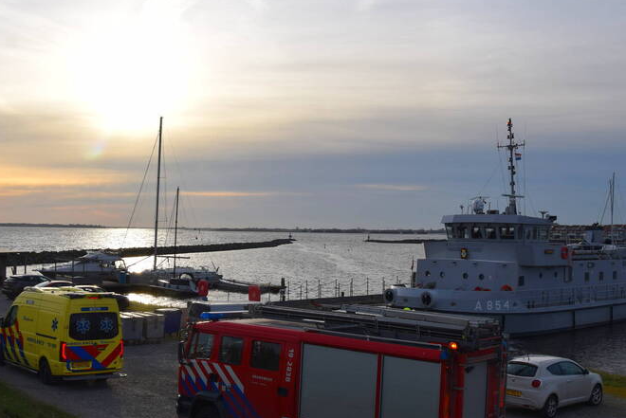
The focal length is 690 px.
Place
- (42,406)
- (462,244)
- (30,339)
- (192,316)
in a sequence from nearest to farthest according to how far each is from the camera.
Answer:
(42,406) < (30,339) < (192,316) < (462,244)

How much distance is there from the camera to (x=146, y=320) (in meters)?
25.0

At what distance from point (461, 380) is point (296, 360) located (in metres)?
2.93

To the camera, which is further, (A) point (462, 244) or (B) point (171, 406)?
(A) point (462, 244)

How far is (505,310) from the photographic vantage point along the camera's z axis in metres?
39.4

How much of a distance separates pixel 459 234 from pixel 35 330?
2826cm

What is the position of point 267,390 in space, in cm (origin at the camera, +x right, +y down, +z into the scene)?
(-80, 319, 1226)

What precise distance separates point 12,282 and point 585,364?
31.7 metres

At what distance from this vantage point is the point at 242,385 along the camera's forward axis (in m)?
12.7

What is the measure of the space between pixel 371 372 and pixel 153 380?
9.91 metres

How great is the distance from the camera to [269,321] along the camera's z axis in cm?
1332

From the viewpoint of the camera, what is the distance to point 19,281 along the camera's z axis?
40.7 m

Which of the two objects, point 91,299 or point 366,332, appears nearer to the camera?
point 366,332

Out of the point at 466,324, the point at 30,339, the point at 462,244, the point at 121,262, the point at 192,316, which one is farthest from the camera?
the point at 121,262

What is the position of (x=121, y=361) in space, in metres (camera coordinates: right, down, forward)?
(-5.19, 4.15, 18.77)

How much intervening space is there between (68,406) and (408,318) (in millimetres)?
8571

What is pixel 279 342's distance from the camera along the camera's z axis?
12223 mm

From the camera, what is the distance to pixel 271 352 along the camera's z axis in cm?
1232

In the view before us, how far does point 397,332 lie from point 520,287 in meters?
30.9

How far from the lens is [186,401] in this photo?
13662mm

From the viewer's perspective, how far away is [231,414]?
1289 cm

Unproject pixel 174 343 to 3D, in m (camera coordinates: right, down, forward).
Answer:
(-5.03, 4.91, 25.22)
